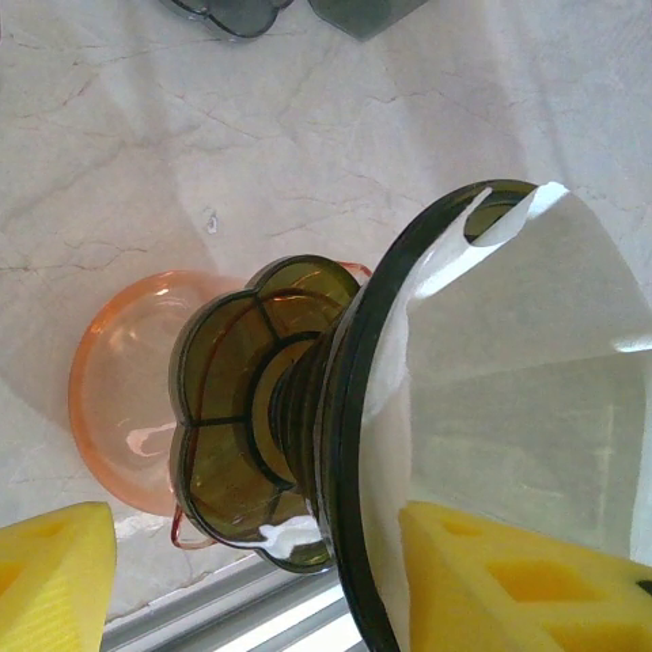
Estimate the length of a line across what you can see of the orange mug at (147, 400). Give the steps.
Actual size ≈ 10.2 cm
Endpoints: (135, 506), (162, 273)
Apparent size = √((162 - 135)² + (506 - 273)²) = 235 px
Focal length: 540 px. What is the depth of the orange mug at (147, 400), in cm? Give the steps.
Distance from the camera = focal length × actual size / apparent size = 540 × 10.2 / 235 = 23.4 cm
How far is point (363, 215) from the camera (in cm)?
31.2
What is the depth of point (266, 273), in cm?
16.1
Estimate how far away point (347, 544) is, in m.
0.081
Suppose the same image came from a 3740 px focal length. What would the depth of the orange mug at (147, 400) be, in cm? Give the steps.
Distance from the camera = focal length × actual size / apparent size = 3740 × 10.2 / 235 = 162.3 cm
